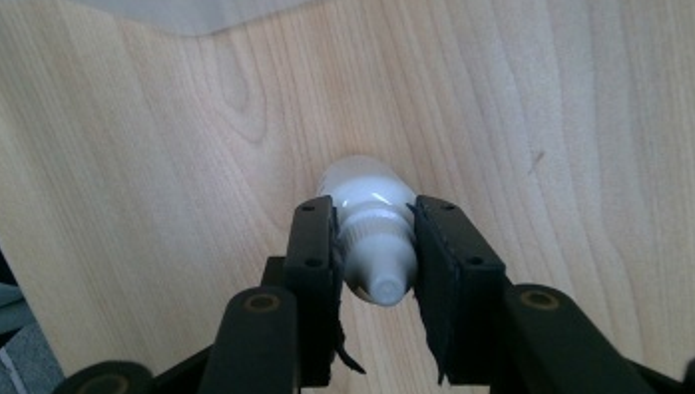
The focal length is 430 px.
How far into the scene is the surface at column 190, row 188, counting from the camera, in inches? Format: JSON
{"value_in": 6.7}
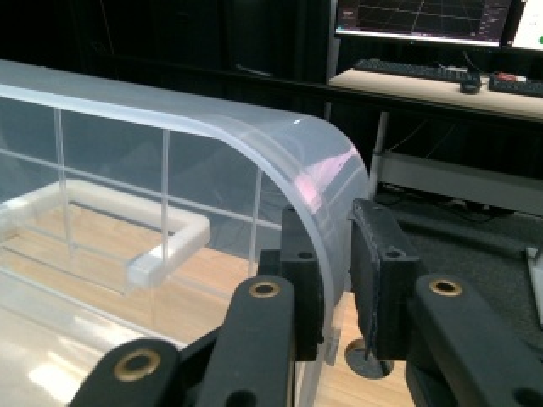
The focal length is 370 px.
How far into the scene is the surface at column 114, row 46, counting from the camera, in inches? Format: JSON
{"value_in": 52.6}
